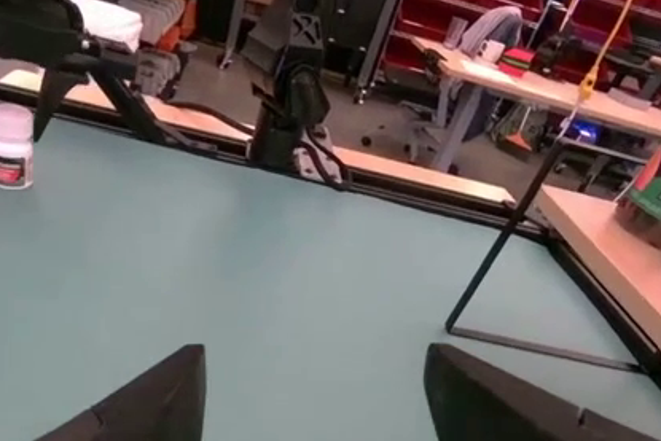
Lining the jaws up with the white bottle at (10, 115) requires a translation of 0.223 meters left and 0.031 meters up.
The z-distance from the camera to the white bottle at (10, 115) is 0.424 meters.
